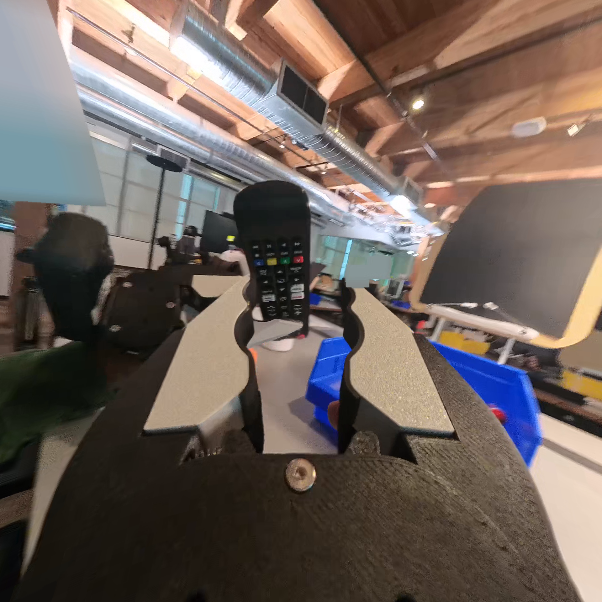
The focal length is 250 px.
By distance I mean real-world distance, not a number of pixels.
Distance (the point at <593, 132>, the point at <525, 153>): 0.65 m
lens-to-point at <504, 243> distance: 0.60 m
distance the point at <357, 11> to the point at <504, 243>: 3.08 m
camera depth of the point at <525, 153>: 3.65 m
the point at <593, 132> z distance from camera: 3.12 m
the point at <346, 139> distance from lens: 3.26 m
